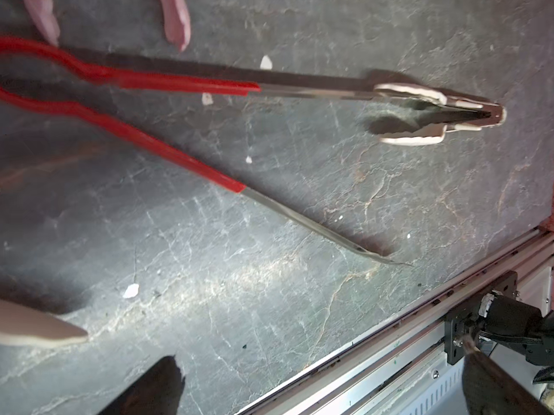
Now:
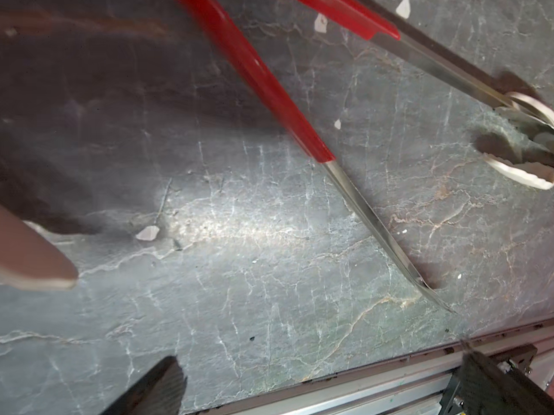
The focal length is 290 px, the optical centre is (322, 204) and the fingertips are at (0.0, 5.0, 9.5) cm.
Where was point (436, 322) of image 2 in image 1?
[405, 280]
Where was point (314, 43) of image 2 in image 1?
[207, 113]
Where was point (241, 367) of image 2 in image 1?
[245, 373]
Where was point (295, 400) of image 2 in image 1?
[306, 390]
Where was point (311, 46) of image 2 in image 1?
[206, 116]
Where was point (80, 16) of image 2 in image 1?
[38, 162]
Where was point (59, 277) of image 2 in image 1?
[75, 336]
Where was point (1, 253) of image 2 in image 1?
[28, 329]
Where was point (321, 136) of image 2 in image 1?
[237, 173]
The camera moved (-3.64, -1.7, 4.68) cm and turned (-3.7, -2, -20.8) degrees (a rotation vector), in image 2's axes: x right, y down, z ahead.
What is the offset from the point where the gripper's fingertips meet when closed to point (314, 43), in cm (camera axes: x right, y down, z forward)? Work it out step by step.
Same point in image 1: (207, 113)
Lens distortion: small
Without the rotation = (207, 113) rotated by (3.7, 2, 20.8) degrees = (259, 59)
Disparity in x = 259 − 314 = -55 px
Pixels from centre = 259 − 322 = -63 px
Depth = (focal length × move right − pixels from centre × move ahead) / disparity = (290 × (-3.64) − (-63) × 4.68) / (-55) = (-1055.6 − (-294.84)) / (-55) = -760.76 / (-55) = 13.8 cm
Right of the camera ≈ -0.4 cm
Down from the camera ≈ -7.2 cm
From the fingertips = (right, down, depth) − fingertips = (-0.4, -7.2, 13.8) − (0.0, 5.0, 9.5) = (-0.4, -12.2, 4.3) cm
Would the fingertips close on that exact spot? no
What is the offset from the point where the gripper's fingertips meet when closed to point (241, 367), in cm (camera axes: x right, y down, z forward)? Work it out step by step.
Same point in image 1: (245, 373)
Lens distortion: small
Without the rotation = (245, 373) rotated by (3.7, 2, 20.8) degrees = (209, 313)
Disparity in y = 313 − 367 = -54 px
Pixels from centre = 313 − 204 = 109 px
Depth = (focal length × move down − pixels from centre × move ahead) / disparity = (290 × (-1.7) − 109 × 4.68) / (-54) = (-493 − 510.12) / (-54) = -1003.12 / (-54) = 18.6 cm
Right of the camera ≈ -5.1 cm
Down from the camera ≈ 9.8 cm
From the fingertips = (right, down, depth) − fingertips = (-5.1, 9.8, 18.6) − (0.0, 5.0, 9.5) = (-5.1, 4.8, 9.1) cm
Would the fingertips close on that exact spot? no
